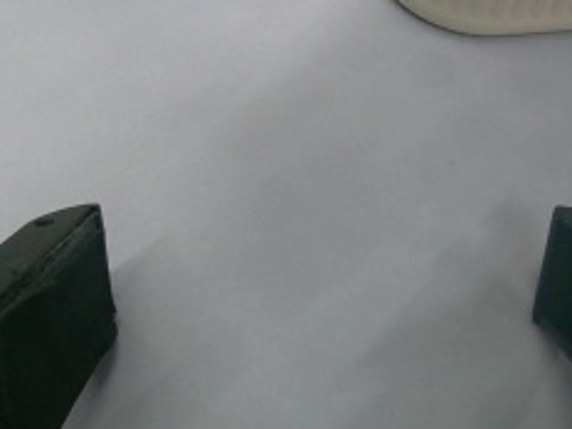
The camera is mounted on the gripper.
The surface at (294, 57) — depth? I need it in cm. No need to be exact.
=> 13cm
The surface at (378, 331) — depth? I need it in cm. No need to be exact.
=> 10cm
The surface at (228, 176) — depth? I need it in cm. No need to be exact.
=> 12cm
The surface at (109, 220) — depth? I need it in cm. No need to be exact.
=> 11cm
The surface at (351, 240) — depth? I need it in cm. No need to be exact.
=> 11cm
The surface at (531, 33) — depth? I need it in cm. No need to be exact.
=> 14cm
